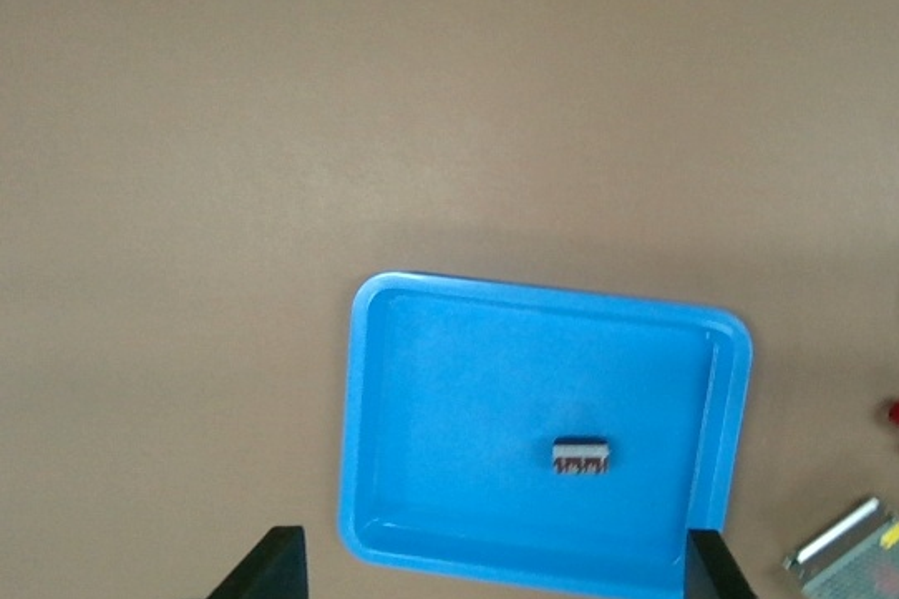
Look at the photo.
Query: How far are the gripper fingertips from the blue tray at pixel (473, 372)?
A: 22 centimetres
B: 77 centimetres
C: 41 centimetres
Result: C
